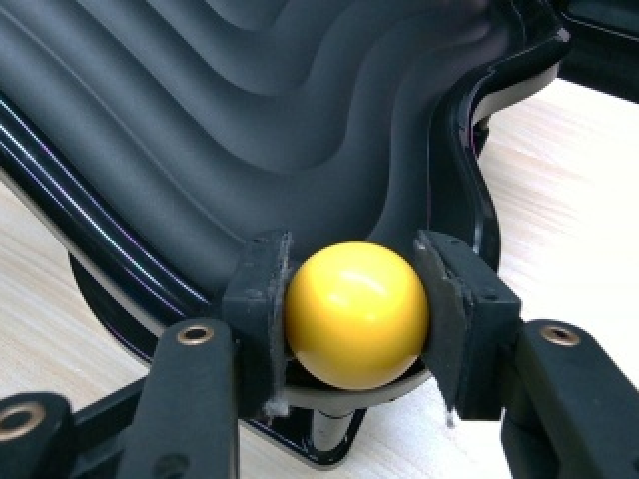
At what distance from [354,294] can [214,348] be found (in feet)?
0.10

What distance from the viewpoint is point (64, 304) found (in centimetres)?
23.9

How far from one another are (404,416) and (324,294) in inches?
6.04

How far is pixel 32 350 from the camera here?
0.732 feet

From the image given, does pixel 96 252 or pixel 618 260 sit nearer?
pixel 96 252

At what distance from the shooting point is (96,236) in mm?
106

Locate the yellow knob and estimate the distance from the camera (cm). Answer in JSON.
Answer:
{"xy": [354, 312], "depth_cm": 8.5}

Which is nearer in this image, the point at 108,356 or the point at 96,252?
the point at 96,252

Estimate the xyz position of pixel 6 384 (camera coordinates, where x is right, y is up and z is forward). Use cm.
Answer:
(-15.5, -7.2, 21.2)

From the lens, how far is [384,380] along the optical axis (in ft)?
0.30

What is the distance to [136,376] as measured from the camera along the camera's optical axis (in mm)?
218

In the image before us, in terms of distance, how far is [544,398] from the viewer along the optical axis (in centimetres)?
6.1

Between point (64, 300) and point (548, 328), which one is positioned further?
point (64, 300)

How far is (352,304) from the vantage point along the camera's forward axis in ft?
0.28

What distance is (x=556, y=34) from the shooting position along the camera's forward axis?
21.9 cm

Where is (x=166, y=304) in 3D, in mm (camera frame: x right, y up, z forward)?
(-35, -15, 99)

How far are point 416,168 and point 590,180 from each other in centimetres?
22.1

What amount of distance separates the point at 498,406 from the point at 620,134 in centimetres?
36.9
